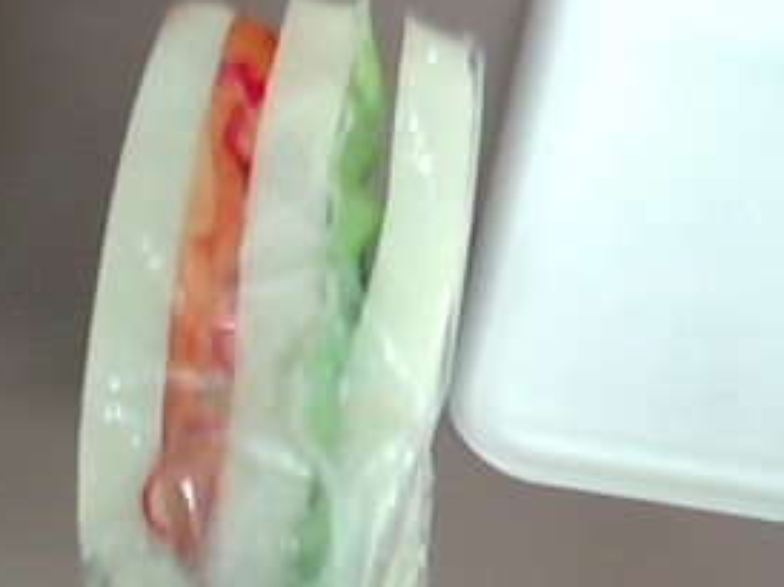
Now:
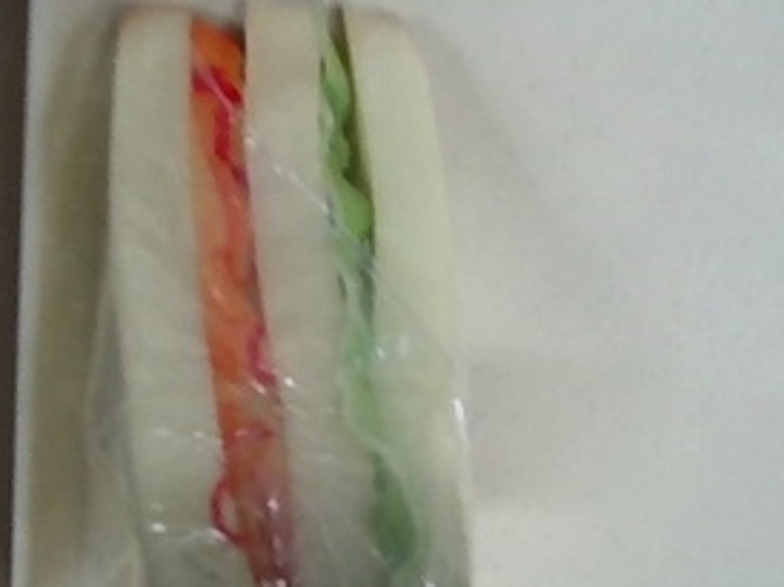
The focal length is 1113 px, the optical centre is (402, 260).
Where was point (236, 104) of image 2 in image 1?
moved
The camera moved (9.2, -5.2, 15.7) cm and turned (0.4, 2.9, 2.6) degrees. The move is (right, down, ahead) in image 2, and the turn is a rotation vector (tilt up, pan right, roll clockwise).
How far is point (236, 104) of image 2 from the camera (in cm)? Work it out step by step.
Match in image 1: it moved, so can't triangulate
Estimated depth ≈ 15.8 cm
